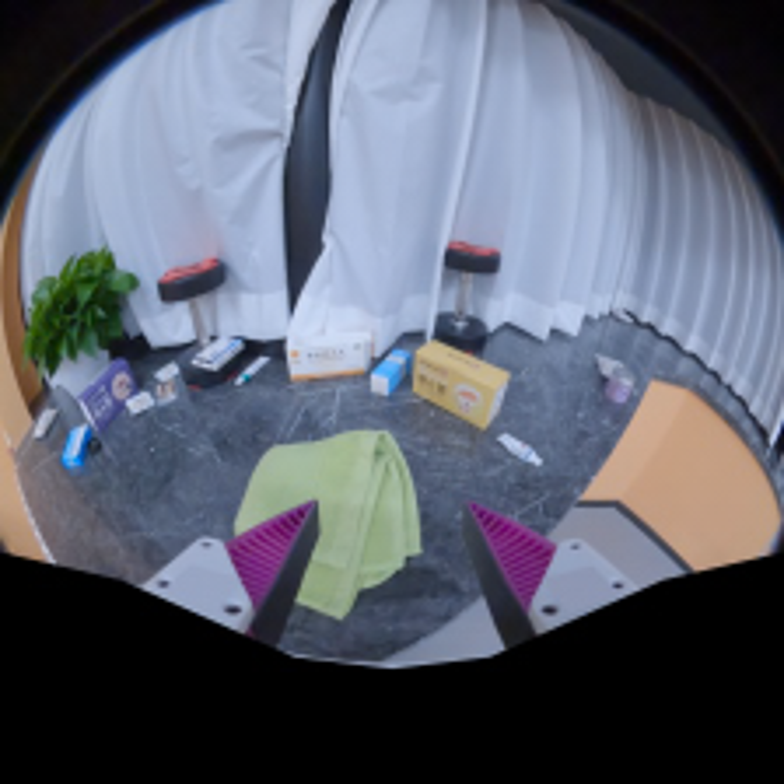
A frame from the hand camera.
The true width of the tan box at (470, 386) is 11.1 cm.
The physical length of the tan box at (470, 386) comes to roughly 17.0 cm.
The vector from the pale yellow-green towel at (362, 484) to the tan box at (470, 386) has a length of 27.2 cm.
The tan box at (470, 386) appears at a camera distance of 52.1 cm.
